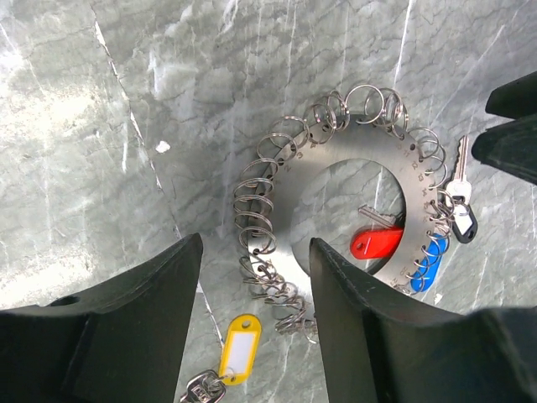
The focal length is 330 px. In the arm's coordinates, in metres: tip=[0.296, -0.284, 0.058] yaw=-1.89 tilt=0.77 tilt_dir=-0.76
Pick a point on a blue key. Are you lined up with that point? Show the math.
Blue key: pixel (428, 262)
Where the gripper would land, going straight down: (228, 219)
Error right in the picture ≈ 0.156 m
Error up in the picture ≈ -0.046 m
Picture right, in the arm's axes = (cos(yaw), sin(yaw)) = (cos(-1.89), sin(-1.89)) = (-0.314, -0.949)
Picture up, in the arm's axes = (-sin(yaw), cos(yaw)) = (0.949, -0.314)
Move = error right × picture right + error up × picture up = 0.156 × (-0.314, -0.949) + (-0.046) × (0.949, -0.314) = (-0.093, -0.134) m
New position = tip + move = (0.296, -0.284) + (-0.093, -0.134) = (0.203, -0.418) m
Length of the move = √((-0.093)² + (-0.134)²) = 0.163 m
Lined up (within 0.02 m)? 0.163 ≥ 0.02, so no
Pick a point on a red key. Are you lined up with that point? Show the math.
Red key: pixel (377, 241)
Where the gripper would land, going straight down: (228, 219)
Error right in the picture ≈ 0.104 m
Error up in the picture ≈ -0.022 m
Picture right, in the arm's axes = (cos(yaw), sin(yaw)) = (cos(-1.89), sin(-1.89)) = (-0.314, -0.949)
Picture up, in the arm's axes = (-sin(yaw), cos(yaw)) = (0.949, -0.314)
Move = error right × picture right + error up × picture up = 0.104 × (-0.314, -0.949) + (-0.022) × (0.949, -0.314) = (-0.054, -0.092) m
New position = tip + move = (0.296, -0.284) + (-0.054, -0.092) = (0.242, -0.376) m
Length of the move = √((-0.054)² + (-0.092)²) = 0.107 m
Lined up (within 0.02 m)? 0.107 ≥ 0.02, so no
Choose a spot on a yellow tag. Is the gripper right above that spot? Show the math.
Yellow tag: pixel (238, 347)
Where the gripper would land, going straight down: (228, 219)
Error right in the picture ≈ 0.005 m
Error up in the picture ≈ -0.083 m
Picture right, in the arm's axes = (cos(yaw), sin(yaw)) = (cos(-1.89), sin(-1.89)) = (-0.314, -0.949)
Picture up, in the arm's axes = (-sin(yaw), cos(yaw)) = (0.949, -0.314)
Move = error right × picture right + error up × picture up = 0.005 × (-0.314, -0.949) + (-0.083) × (0.949, -0.314) = (-0.080, 0.021) m
New position = tip + move = (0.296, -0.284) + (-0.080, 0.021) = (0.216, -0.263) m
Length of the move = √((-0.080)² + 0.021²) = 0.083 m
Lined up (within 0.02 m)? 0.083 ≥ 0.02, so no
